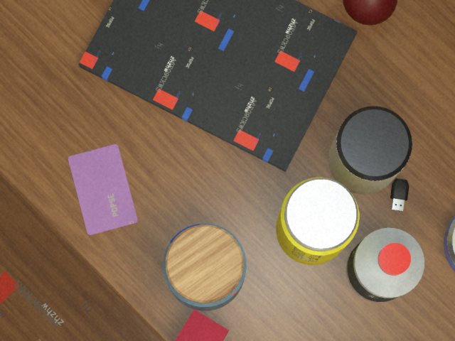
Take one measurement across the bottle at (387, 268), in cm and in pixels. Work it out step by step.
Real size: about 6.6 cm
Opposite edges: (360, 241), (409, 290)
Size in the image = sqrt((409 - 360)^2 + (290 - 241)^2) = 69 px
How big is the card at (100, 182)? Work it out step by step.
Real size: about 8.5 cm
Opposite edges: (92, 150), (113, 228)
Size in the image = sqrt((113 - 92)^2 + (228 - 150)^2) = 81 px
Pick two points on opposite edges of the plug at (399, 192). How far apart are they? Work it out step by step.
Real size: about 3.3 cm
Opposite edges: (397, 210), (401, 179)
Size in the image = sqrt((401 - 397)^2 + (210 - 179)^2) = 31 px
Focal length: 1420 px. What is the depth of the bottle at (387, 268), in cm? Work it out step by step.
Distance = focal length * real size / size in the image = 1420 * 6.6 / 69 = 135.8 cm
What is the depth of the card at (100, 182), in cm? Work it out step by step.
Distance = focal length * real size / size in the image = 1420 * 8.5 / 81 = 149.0 cm
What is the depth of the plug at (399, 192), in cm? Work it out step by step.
Distance = focal length * real size / size in the image = 1420 * 3.3 / 31 = 151.2 cm
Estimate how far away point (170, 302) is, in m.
1.467
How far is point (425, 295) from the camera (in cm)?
147.0
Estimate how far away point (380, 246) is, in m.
1.357
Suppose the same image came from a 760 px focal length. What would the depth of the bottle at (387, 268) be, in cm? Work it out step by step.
Distance = focal length * real size / size in the image = 760 * 6.6 / 69 = 72.7 cm
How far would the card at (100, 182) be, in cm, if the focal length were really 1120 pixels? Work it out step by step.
Distance = focal length * real size / size in the image = 1120 * 8.5 / 81 = 117.5 cm
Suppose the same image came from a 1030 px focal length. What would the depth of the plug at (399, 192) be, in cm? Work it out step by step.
Distance = focal length * real size / size in the image = 1030 * 3.3 / 31 = 109.6 cm
